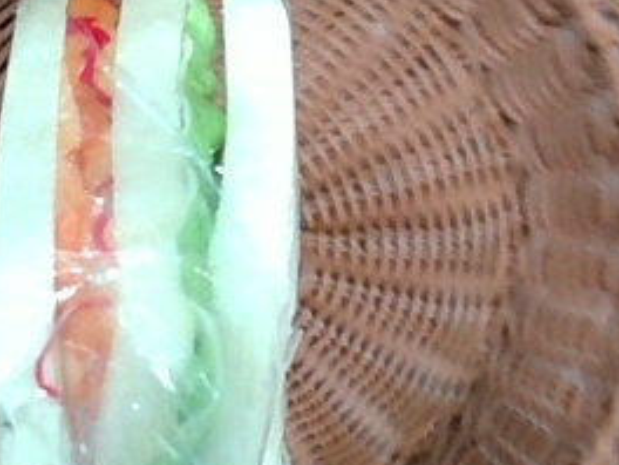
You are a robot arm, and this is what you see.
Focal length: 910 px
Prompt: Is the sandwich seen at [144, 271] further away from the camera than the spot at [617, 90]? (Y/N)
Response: N.

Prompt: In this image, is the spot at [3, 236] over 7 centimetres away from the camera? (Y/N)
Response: Y.

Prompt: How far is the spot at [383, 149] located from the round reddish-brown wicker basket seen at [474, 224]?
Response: Taking depth into account, the spot at [383, 149] and the round reddish-brown wicker basket seen at [474, 224] are 3.9 centimetres apart.

